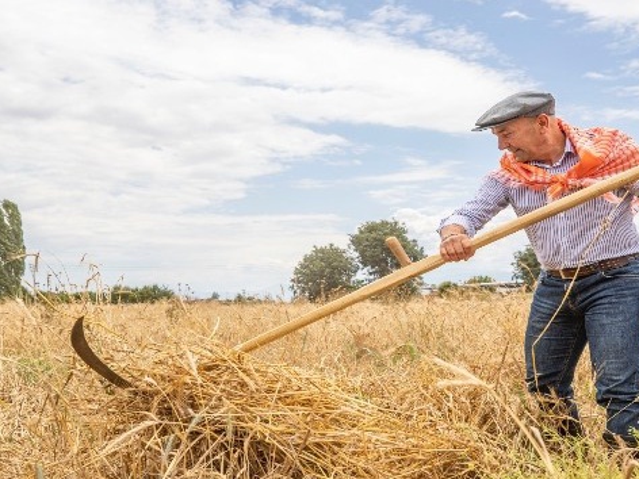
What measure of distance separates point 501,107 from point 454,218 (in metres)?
0.56

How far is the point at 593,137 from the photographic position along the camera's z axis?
3918mm

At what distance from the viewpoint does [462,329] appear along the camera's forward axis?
275 inches

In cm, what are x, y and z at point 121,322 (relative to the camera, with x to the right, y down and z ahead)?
(-86, 36, 389)

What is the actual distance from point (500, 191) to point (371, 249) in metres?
44.3

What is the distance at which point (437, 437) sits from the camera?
3311 mm

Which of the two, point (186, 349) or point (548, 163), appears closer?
point (186, 349)

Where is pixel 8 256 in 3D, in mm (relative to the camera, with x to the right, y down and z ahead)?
(-1320, 72, 3797)

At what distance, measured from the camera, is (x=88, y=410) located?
3.30m

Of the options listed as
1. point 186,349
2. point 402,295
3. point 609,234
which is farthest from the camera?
point 402,295

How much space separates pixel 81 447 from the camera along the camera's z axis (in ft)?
10.3

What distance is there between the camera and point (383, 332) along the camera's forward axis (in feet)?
26.4

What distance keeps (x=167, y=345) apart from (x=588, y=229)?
1828mm

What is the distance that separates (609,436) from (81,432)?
224cm

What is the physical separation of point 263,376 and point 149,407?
0.42 m

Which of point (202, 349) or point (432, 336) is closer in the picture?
point (202, 349)

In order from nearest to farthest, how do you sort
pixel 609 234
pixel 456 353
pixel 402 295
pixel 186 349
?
1. pixel 186 349
2. pixel 609 234
3. pixel 456 353
4. pixel 402 295

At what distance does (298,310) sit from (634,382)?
6794 mm

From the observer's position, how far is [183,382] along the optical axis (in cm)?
309

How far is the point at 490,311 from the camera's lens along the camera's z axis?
7.86m

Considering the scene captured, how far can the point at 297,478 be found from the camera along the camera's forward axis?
122 inches

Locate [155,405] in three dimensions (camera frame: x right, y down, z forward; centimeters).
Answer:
(-57, 57, 306)

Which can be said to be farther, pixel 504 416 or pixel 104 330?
pixel 504 416
